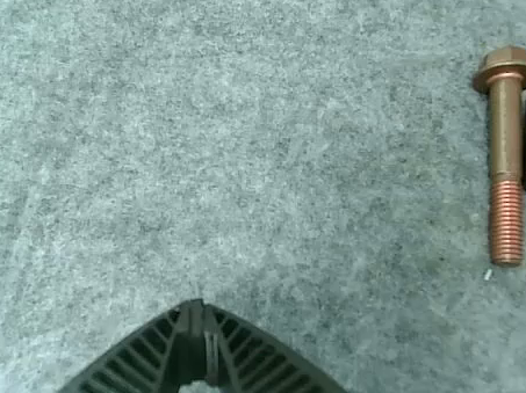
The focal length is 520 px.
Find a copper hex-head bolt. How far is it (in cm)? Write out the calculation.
Pixel: (509, 72)
Edge pixels: (490, 254), (508, 47)
Apparent size = sqrt((508 - 490)^2 + (254 - 47)^2) = 208 px
Actual size ≈ 7.2 cm
Distance from the camera = focal length * actual size / apparent size = 520 * 7.2 / 208 = 18.0 cm
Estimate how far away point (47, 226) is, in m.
0.168
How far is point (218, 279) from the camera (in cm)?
16.5
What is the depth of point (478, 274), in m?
0.169
